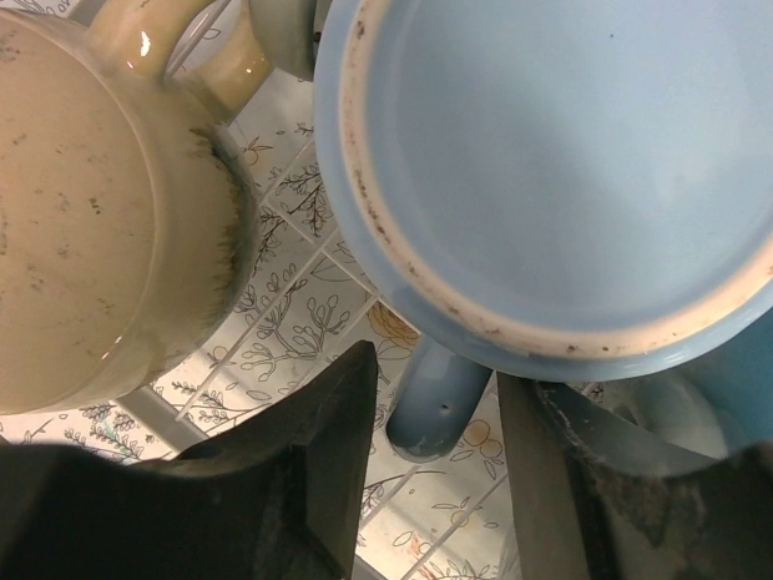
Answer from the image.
How far are the gripper fingertips from the tan mug at (79, 192)?
Options: 43.9 centimeters | 20.0 centimeters | 9.1 centimeters | 4.2 centimeters
-> 9.1 centimeters
I want to know the distance between the gripper fingertips and the light blue ribbed mug at (590, 136).
Options: 17.6 centimeters | 11.5 centimeters | 7.5 centimeters
-> 7.5 centimeters
